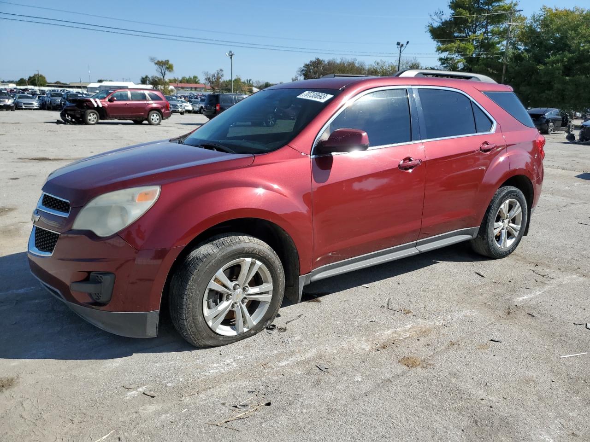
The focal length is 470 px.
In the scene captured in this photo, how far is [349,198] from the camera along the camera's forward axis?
354 centimetres

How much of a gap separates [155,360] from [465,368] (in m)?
1.97

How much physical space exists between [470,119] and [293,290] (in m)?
2.46

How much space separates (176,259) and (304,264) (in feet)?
3.12

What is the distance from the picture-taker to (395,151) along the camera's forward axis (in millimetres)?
3828

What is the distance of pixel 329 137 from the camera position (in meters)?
3.41

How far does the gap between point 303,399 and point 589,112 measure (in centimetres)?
4879

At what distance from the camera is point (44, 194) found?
326 cm

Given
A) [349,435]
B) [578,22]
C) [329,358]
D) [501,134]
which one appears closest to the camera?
[349,435]

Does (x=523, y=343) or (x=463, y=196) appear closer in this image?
(x=523, y=343)

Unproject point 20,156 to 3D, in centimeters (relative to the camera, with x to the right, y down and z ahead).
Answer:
(-675, -158, 1162)

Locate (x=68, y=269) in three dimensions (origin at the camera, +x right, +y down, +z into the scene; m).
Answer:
(-1.37, 0.29, 2.85)

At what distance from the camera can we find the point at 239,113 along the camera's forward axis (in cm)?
421

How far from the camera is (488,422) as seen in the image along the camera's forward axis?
8.08 ft

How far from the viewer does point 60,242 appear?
2.89 metres

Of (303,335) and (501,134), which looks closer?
(303,335)

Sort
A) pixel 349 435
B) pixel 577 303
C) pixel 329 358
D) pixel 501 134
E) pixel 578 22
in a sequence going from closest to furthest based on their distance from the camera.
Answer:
pixel 349 435
pixel 329 358
pixel 577 303
pixel 501 134
pixel 578 22

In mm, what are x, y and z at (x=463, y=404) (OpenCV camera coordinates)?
(936, 1016, 2613)

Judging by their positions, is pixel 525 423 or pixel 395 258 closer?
pixel 525 423

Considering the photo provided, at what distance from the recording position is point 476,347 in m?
3.24

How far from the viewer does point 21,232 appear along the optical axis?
5.50m

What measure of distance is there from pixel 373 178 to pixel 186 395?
2050mm

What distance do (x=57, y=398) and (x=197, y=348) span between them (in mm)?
866
